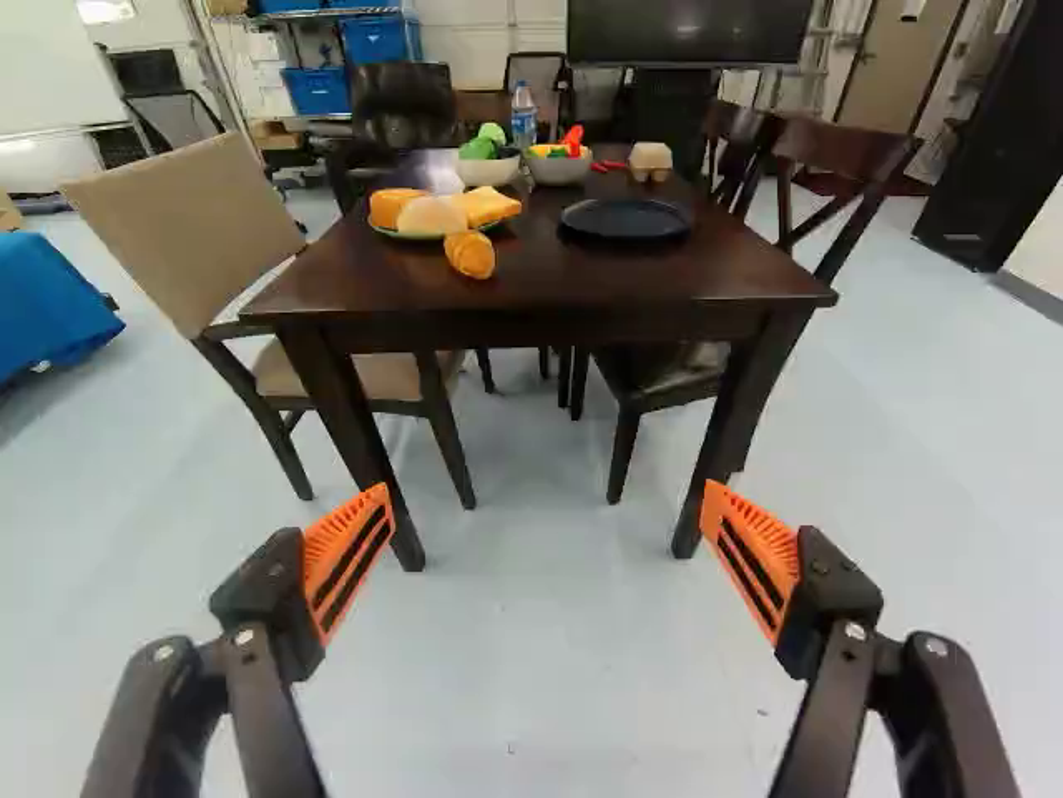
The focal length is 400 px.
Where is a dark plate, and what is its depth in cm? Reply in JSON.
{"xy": [600, 220], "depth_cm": 76.8}
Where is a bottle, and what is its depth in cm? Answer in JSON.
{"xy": [525, 115], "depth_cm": 99.7}
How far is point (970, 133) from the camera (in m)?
2.210
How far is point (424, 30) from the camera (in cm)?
313.1
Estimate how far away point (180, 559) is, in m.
1.052
